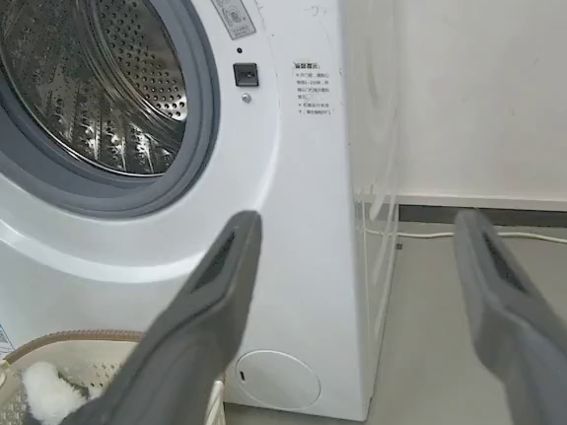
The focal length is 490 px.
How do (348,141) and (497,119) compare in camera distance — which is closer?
(348,141)

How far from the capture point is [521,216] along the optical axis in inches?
37.90

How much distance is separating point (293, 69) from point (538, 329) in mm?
369

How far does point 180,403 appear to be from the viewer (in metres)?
0.073

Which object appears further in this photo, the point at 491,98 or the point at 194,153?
the point at 491,98

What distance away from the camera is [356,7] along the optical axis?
1.394ft

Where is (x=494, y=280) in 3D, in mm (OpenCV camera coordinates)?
(38, 12, 84)

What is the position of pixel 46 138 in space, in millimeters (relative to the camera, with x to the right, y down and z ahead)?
(-301, -96, 655)

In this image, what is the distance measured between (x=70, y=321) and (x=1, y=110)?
0.936 ft

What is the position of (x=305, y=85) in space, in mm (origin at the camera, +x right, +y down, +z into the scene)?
(19, -111, 417)

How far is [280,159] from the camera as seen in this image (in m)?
0.462

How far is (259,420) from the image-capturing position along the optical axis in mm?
694

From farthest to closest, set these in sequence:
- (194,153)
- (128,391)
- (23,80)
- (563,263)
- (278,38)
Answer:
(563,263) > (23,80) > (194,153) > (278,38) > (128,391)

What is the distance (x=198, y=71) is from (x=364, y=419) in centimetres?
47.9

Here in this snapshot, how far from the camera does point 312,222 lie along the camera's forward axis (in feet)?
1.599

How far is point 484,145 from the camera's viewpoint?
0.920 metres

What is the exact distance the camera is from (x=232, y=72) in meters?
0.456

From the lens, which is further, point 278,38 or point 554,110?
point 554,110

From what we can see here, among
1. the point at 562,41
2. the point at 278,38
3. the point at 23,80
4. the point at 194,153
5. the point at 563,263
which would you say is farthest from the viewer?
the point at 563,263

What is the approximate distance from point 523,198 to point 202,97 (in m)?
0.747

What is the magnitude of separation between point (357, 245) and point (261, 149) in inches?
5.36

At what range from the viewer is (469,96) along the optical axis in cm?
88.2

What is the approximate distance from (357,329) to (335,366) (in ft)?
0.227
